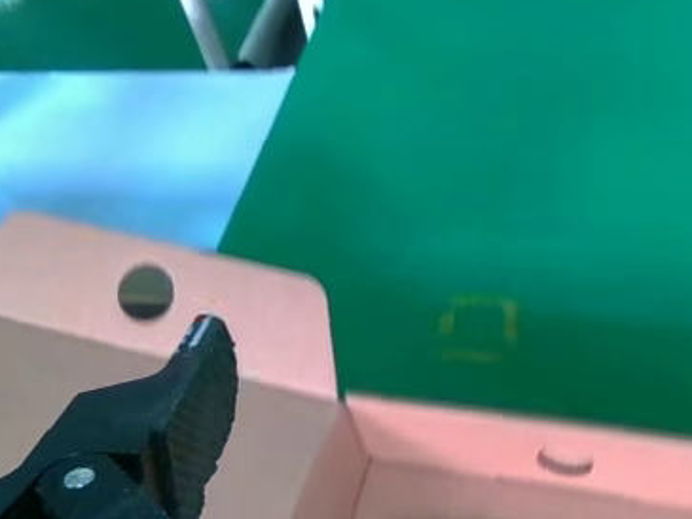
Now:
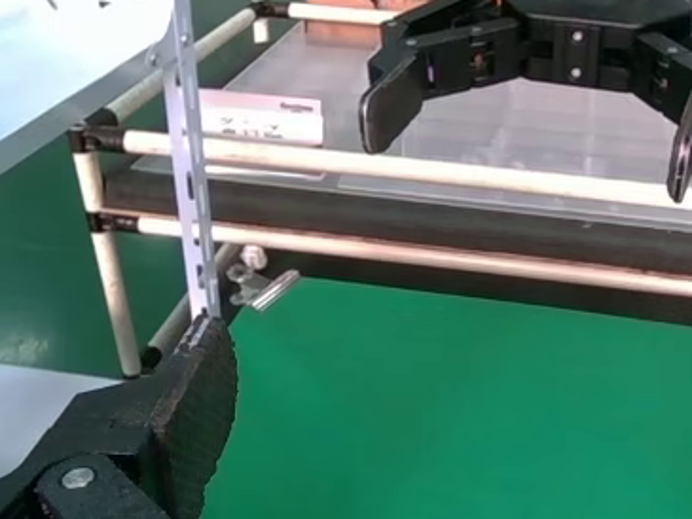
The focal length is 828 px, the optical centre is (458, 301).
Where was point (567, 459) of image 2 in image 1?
out of view
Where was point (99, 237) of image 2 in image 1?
out of view
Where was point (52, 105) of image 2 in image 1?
out of view
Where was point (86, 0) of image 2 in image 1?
out of view
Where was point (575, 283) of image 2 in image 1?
out of view
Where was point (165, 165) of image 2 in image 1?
out of view
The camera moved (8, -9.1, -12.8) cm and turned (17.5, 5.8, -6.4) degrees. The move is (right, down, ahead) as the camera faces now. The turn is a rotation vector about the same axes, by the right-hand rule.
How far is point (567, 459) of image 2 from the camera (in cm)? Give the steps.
Match in image 1: out of view, so can't triangulate
Depth by eye ≈ 64.9 cm
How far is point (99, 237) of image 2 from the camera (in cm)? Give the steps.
Match in image 1: out of view, so can't triangulate
Depth by eye ≈ 110.5 cm
